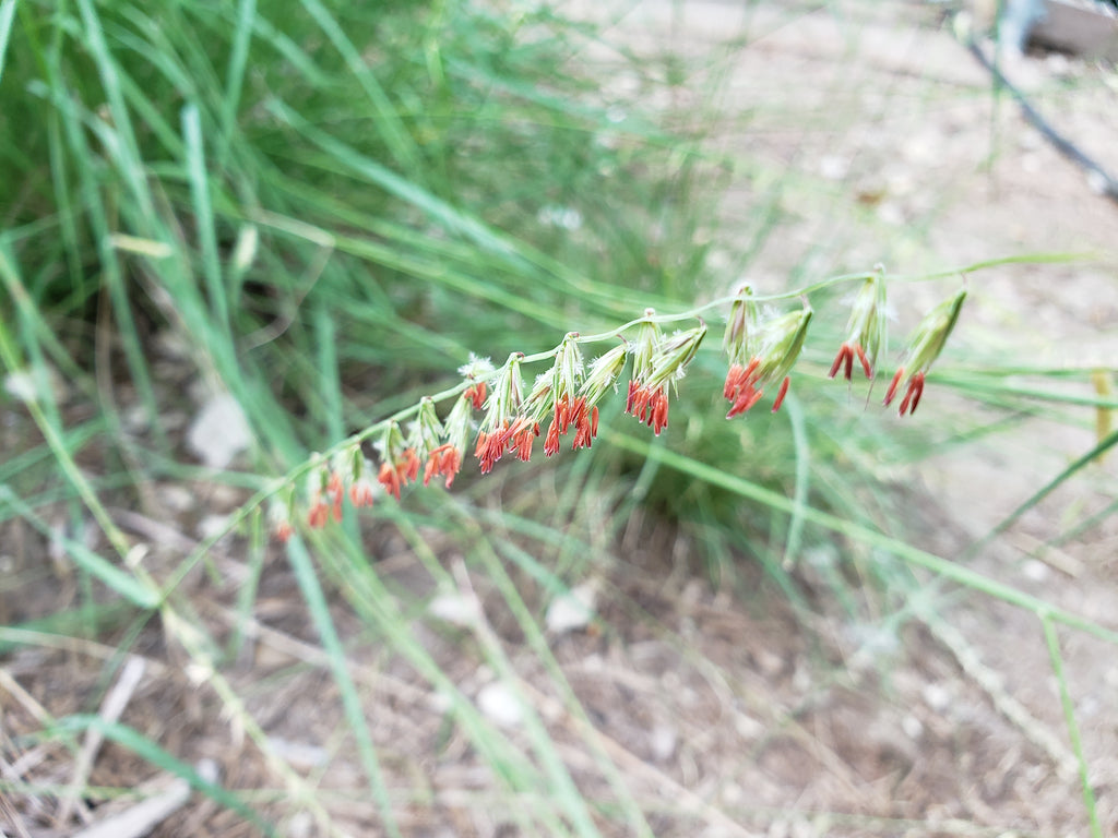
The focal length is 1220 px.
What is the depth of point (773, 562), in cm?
49.8
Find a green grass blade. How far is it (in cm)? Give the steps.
Pixel: (205, 218)
Edge pixels: (188, 106), (224, 338)
Size in the image = sqrt((224 - 188)**2 + (338 - 106)**2) = 235 px
Real size ~ 7.4 cm
Distance from the camera = focal length * real size / size in the image = 1220 * 7.4 / 235 = 38.4 cm
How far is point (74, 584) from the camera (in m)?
0.426
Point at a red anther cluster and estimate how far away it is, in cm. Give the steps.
Pixel: (749, 387)
Edge pixels: (723, 388), (787, 386)
Size in the image = sqrt((787 - 723)**2 + (388 - 386)**2) = 64 px
Real size ~ 1.3 cm
Distance from the camera = focal length * real size / size in the image = 1220 * 1.3 / 64 = 24.8 cm
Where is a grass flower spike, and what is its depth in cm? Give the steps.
Pixel: (594, 381)
Edge pixels: (275, 504), (963, 297)
Size in the image = sqrt((963 - 275)**2 + (504 - 297)**2) = 718 px
Real size ~ 14.6 cm
Distance from the camera = focal length * real size / size in the image = 1220 * 14.6 / 718 = 24.8 cm
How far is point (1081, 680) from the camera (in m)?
0.500
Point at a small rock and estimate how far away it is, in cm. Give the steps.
Pixel: (219, 431)
Edge pixels: (206, 465), (232, 396)
Size in the image = sqrt((232 - 206)**2 + (465 - 396)**2) = 74 px
Real size ~ 3.0 cm
Distance from the camera = focal length * real size / size in the image = 1220 * 3.0 / 74 = 49.5 cm
